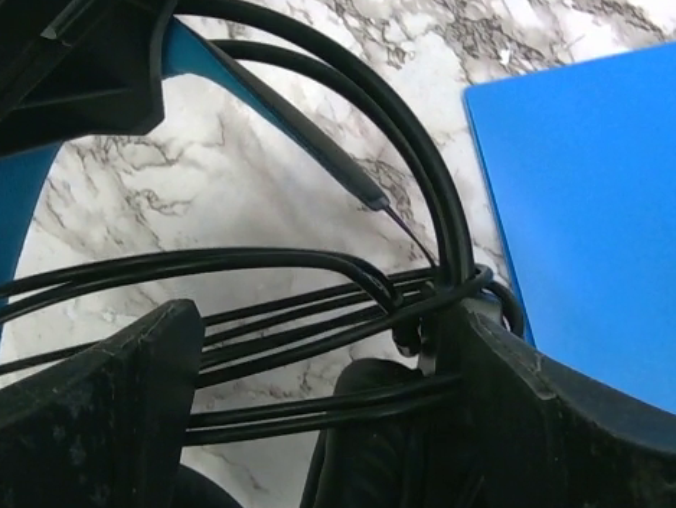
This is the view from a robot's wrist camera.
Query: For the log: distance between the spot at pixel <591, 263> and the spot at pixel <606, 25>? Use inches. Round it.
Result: 5 inches.
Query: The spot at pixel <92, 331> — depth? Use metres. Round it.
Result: 0.30 metres.
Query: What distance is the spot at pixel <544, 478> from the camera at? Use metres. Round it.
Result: 0.09 metres.
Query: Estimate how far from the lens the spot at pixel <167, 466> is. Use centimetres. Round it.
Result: 12 centimetres.
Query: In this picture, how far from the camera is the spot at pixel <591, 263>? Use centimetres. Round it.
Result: 28 centimetres.
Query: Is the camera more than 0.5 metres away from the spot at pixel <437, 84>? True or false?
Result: False.
